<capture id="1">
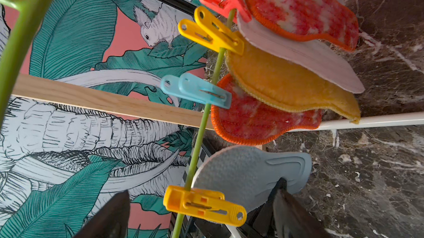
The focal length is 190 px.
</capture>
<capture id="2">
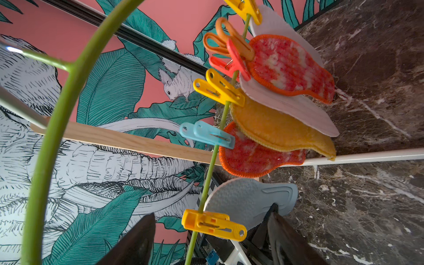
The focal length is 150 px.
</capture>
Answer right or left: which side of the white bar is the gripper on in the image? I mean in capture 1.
Left.

